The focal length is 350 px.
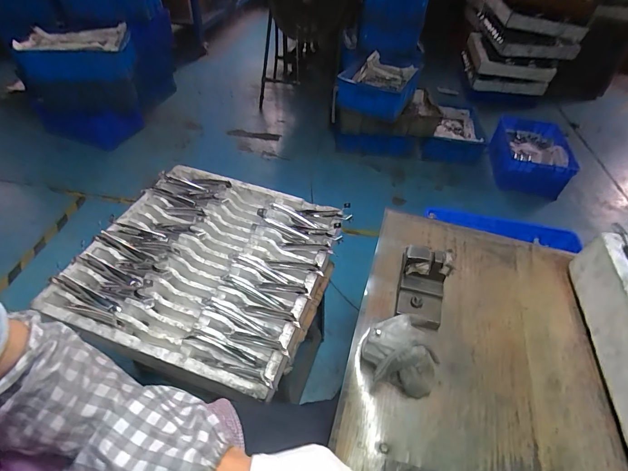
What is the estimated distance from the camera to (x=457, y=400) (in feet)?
1.428

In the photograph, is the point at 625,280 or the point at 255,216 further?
the point at 255,216

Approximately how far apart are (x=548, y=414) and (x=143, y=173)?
6.997 feet

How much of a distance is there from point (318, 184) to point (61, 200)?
1.439 metres

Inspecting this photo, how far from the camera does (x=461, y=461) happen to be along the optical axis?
0.390m

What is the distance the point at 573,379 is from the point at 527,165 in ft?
6.321

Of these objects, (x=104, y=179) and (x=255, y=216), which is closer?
(x=255, y=216)

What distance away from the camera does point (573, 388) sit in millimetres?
458

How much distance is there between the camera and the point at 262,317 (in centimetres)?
78.2

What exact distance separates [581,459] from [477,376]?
0.131 m

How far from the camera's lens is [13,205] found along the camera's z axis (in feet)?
6.456

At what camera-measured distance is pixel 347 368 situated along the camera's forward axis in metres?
0.457

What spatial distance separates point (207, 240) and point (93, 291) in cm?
28.0

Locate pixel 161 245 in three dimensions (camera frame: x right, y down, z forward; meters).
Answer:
(-0.388, 0.026, 0.884)

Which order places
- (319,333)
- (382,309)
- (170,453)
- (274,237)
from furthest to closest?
(319,333) → (274,237) → (382,309) → (170,453)

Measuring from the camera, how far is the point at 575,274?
21.85 inches

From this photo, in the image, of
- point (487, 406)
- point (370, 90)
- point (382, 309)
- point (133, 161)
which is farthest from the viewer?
point (133, 161)

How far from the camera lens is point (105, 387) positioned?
0.320 meters

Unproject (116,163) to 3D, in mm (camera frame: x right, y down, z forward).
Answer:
(-1170, -428, 2055)

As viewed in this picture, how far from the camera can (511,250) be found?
62.1 cm

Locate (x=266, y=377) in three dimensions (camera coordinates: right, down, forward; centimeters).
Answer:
(-9.1, 27.0, 66.0)

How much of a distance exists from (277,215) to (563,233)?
3.282ft

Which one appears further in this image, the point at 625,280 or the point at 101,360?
the point at 625,280
